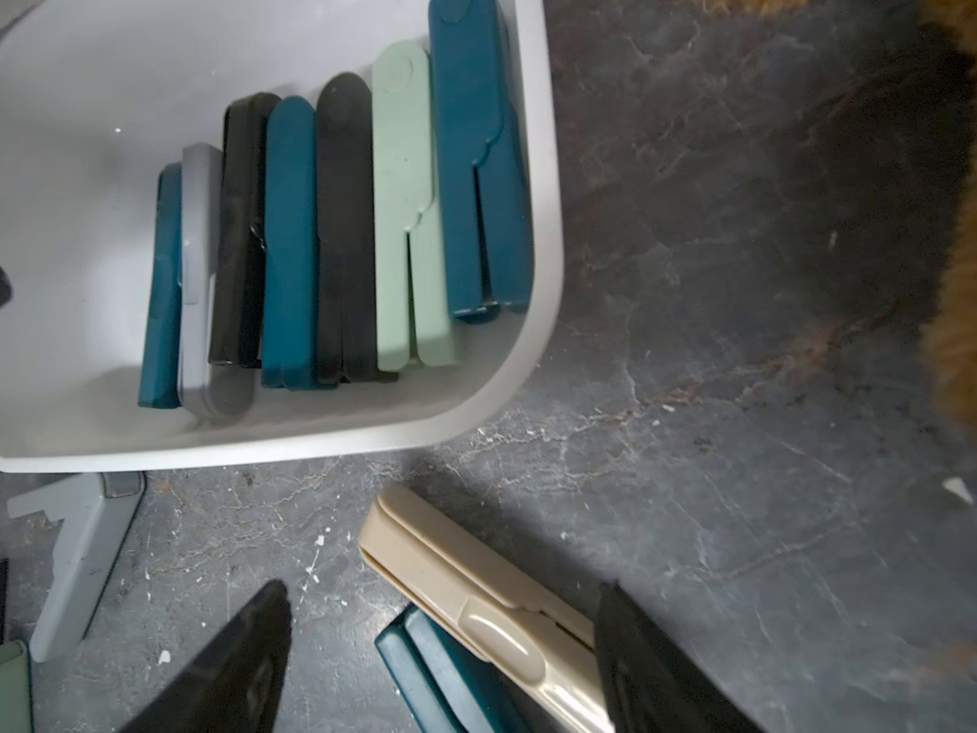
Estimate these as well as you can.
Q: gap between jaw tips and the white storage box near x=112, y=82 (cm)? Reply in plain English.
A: Around 34.3 centimeters, I'd say.
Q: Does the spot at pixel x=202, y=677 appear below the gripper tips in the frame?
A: Yes.
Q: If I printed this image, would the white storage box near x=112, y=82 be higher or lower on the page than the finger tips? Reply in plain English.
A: The white storage box near x=112, y=82 is higher in the image.
